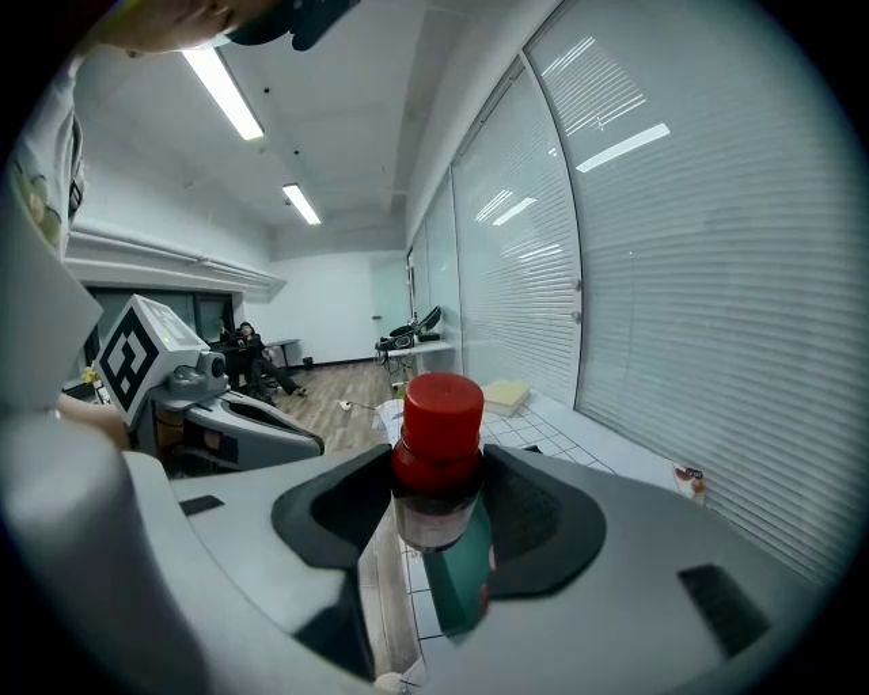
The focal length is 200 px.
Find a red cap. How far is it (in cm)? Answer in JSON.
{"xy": [441, 403], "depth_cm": 7.0}
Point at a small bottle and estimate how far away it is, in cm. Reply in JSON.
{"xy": [436, 455], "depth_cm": 7.2}
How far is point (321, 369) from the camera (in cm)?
418.8
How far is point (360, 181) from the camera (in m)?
2.79
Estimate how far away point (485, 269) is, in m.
1.20
